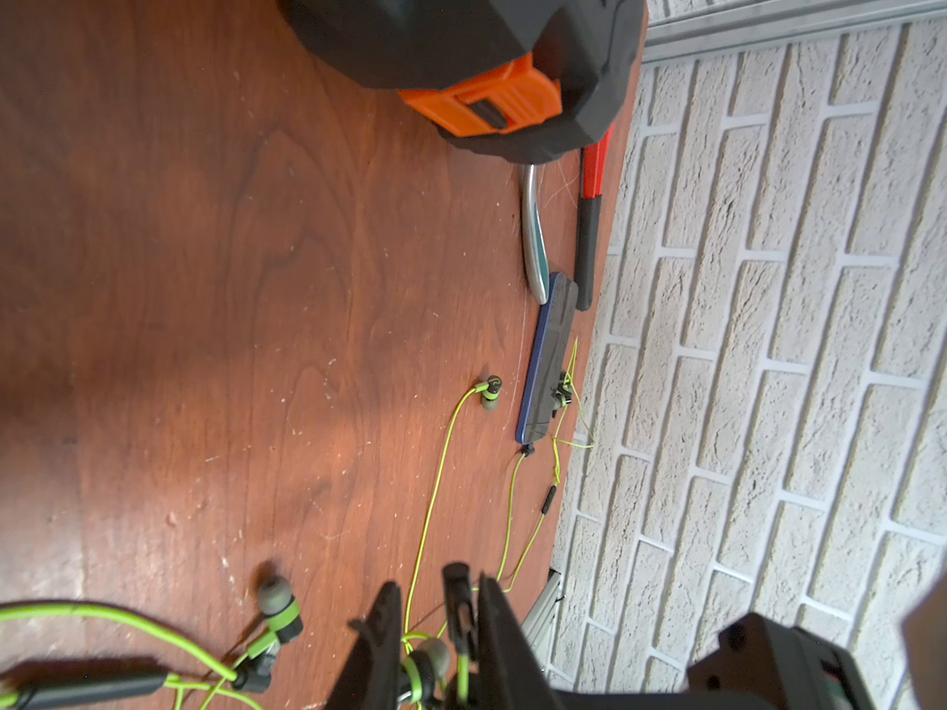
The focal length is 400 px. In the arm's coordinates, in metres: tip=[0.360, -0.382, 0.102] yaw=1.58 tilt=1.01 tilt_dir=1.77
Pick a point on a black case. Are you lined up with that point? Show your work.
Black case: pixel (390, 42)
Going straight down, the gripper lands at: (243, 481)
Offset right in the picture ~ 0.028 m
Offset up in the picture ~ 0.119 m
Picture right, in the arm's axes = (cos(yaw), sin(yaw)) = (cos(1.58), sin(1.58)) = (-0.009, 1.000)
Picture up, in the arm's axes = (-sin(yaw), cos(yaw)) = (-1.000, -0.009)
Move = offset right * picture right + offset up * picture up = 0.028 * (-0.009, 1.000) + 0.119 * (-1.000, -0.009) = (-0.119, 0.027) m
Goal = tip + move = (0.360, -0.382) + (-0.119, 0.027) = (0.241, -0.355) m
Length of the move = sqrt((-0.119)**2 + 0.027**2) = 0.122 m
Lined up (within 0.02 m)? 0.122 >= 0.02, so no
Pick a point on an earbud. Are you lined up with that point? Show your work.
Earbud: pixel (489, 393)
Going straight down, the gripper lands at: (243, 481)
Offset right in the picture ~ 0.168 m
Offset up in the picture ~ -0.024 m (measured in the arm's xy plane; from this camera angle, the point appears above the landing spot)
Picture right, in the arm's axes = (cos(yaw), sin(yaw)) = (cos(1.58), sin(1.58)) = (-0.009, 1.000)
Picture up, in the arm's axes = (-sin(yaw), cos(yaw)) = (-1.000, -0.009)
Move = offset right * picture right + offset up * picture up = 0.168 * (-0.009, 1.000) + (-0.024) * (-1.000, -0.009) = (0.022, 0.168) m
Goal = tip + move = (0.360, -0.382) + (0.022, 0.168) = (0.382, -0.214) m
Length of the move = sqrt(0.022**2 + 0.168**2) = 0.169 m
Lined up (within 0.02 m)? 0.169 >= 0.02, so no
